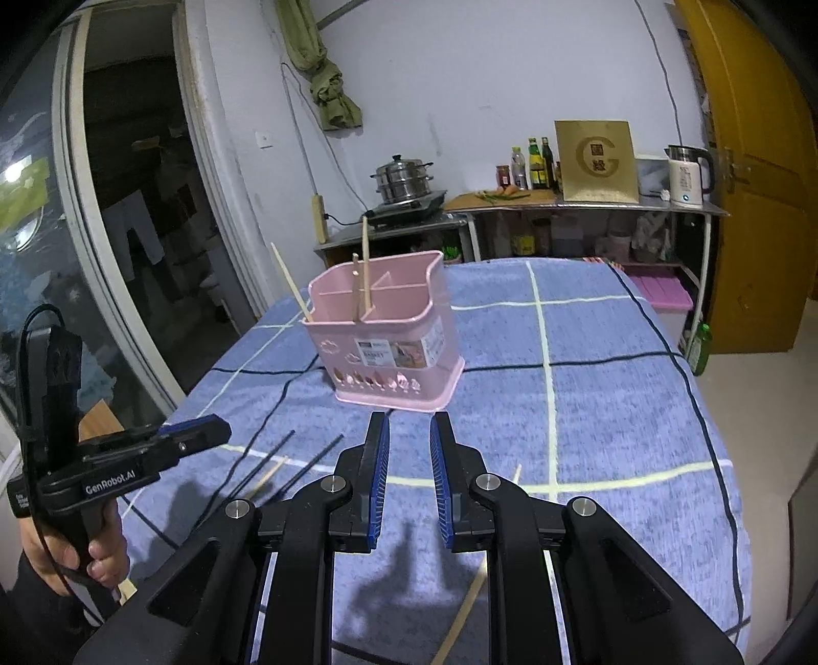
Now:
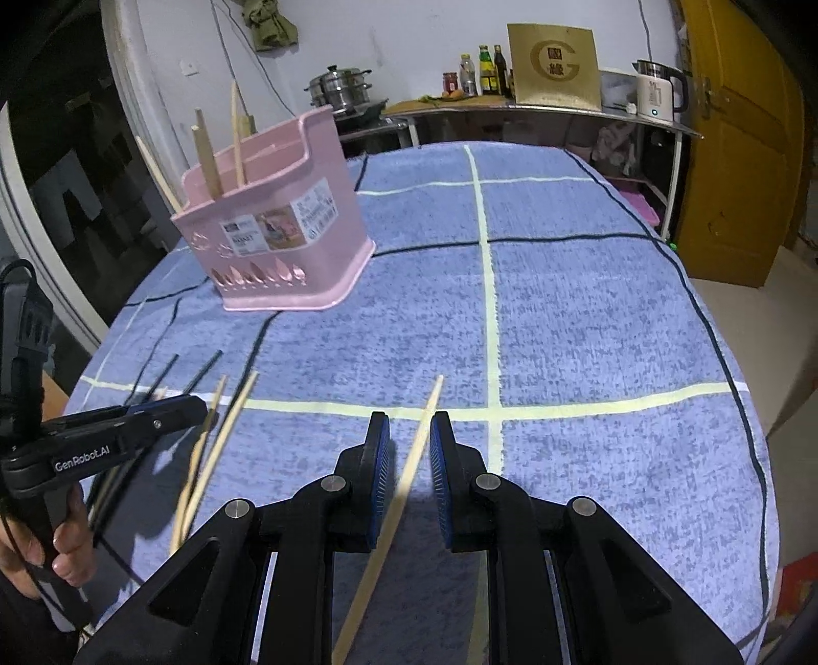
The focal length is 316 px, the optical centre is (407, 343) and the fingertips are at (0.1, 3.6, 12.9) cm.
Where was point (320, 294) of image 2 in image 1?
[429, 401]
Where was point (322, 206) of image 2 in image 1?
[438, 338]
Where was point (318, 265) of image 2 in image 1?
[431, 381]
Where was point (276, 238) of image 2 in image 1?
[404, 360]
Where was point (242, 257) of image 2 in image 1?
[368, 366]
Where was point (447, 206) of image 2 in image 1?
[517, 329]
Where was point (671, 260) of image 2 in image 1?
[681, 371]
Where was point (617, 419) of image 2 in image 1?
[628, 490]
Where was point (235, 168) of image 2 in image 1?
[363, 292]
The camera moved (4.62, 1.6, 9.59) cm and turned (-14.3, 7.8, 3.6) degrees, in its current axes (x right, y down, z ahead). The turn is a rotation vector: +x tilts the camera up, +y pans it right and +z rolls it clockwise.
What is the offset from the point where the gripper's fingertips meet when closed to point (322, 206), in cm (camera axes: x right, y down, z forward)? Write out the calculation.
In image 1: (438, 338)
Lens distortion: too large to triangulate
Depth: about 20.2 cm
Right of the camera: about -5.9 cm
Down from the camera: about -9.6 cm
From the fingertips = (right, down, depth) - fingertips = (-5.9, -9.6, 20.2) - (0.1, 3.6, 12.9) = (-6.0, -13.2, 7.3) cm
Between the fingers? no
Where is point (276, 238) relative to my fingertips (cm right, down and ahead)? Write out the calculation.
In image 1: (404, 360)
Lens distortion: too large to triangulate
Depth: about 19.8 cm
Right of the camera: about -9.1 cm
Down from the camera: about -7.3 cm
From the fingertips = (right, down, depth) - fingertips = (-9.1, -7.3, 19.8) - (0.1, 3.6, 12.9) = (-9.2, -10.9, 6.9) cm
Between the fingers? no
